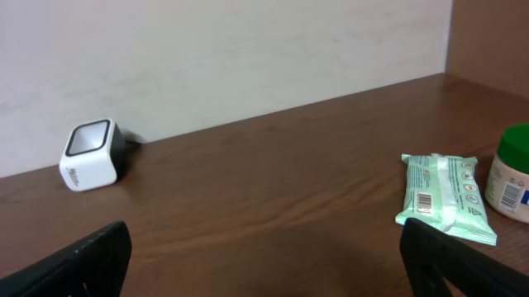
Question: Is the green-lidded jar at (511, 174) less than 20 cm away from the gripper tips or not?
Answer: no

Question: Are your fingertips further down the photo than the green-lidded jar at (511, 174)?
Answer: yes

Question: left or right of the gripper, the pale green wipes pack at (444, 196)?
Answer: right

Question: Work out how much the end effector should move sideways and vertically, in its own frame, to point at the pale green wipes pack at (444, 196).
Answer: right: 7.8 in, then down: 3.9 in

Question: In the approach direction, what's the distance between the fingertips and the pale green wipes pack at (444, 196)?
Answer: approx. 6.8 in

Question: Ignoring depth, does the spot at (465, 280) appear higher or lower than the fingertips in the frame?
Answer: lower

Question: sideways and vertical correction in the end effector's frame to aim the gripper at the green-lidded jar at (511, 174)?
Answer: right: 9.6 in, then down: 2.4 in

